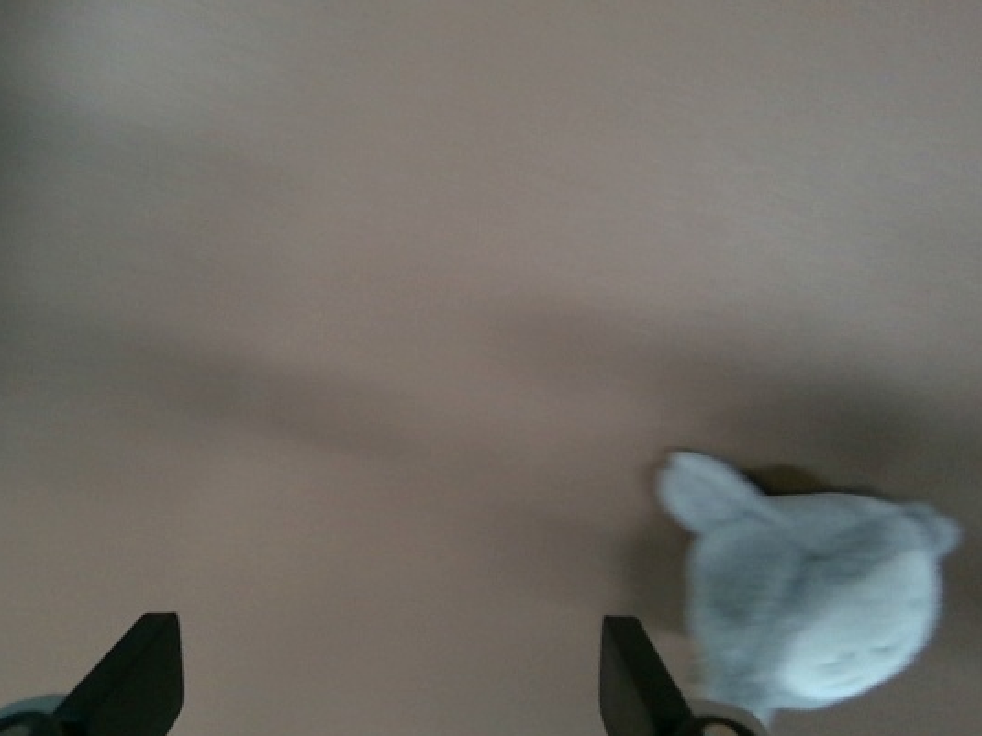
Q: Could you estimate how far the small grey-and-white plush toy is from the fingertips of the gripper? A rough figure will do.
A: About 191 millimeters straight-line.
